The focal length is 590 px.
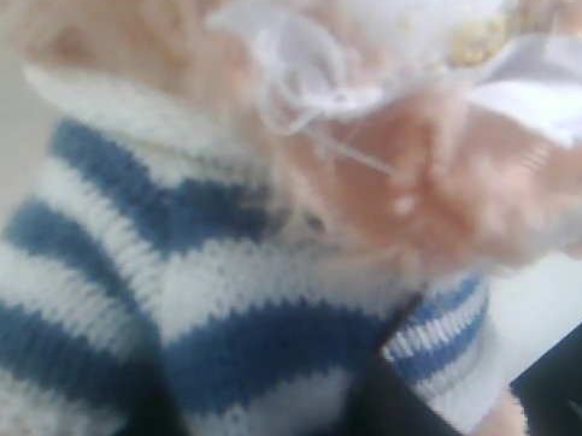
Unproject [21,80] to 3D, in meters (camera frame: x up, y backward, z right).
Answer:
(0.045, -0.191, -0.088)

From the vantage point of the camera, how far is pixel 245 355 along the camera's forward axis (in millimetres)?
82

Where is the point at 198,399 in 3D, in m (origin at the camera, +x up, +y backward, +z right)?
(-0.023, -0.076, -0.012)

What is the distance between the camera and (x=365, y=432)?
78mm

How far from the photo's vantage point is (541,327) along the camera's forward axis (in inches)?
14.14

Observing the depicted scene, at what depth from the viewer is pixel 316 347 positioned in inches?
3.29

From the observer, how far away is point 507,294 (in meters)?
0.34

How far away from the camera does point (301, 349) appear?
0.08 metres

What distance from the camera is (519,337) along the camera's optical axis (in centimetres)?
35.5

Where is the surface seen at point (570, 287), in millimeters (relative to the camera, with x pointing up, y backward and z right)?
(-41, -358, 164)

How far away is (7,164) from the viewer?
19.7 cm

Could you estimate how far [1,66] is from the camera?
0.614ft
